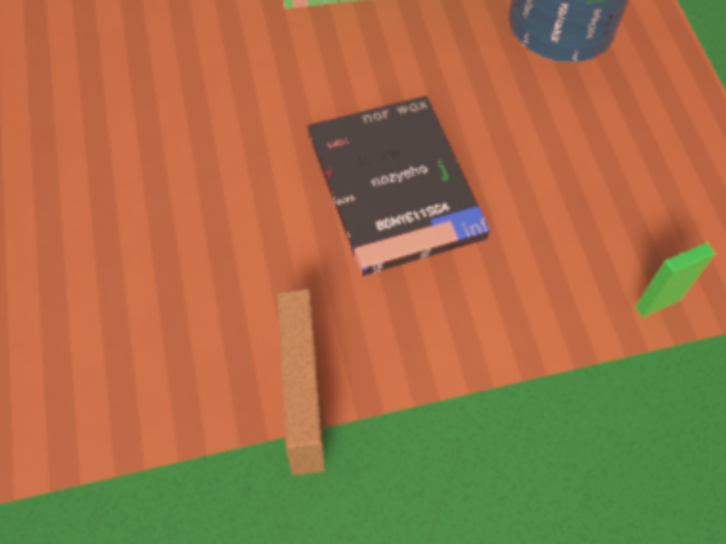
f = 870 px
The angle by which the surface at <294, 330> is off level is 0 degrees.
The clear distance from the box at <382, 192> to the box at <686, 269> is 3.2 in.
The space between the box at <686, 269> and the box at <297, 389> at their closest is 6.3 in.
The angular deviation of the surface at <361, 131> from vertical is 90 degrees.
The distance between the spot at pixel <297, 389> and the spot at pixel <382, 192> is 4.9 in.
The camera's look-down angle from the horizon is 63 degrees.
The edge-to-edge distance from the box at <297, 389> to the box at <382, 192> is 1.4 in.
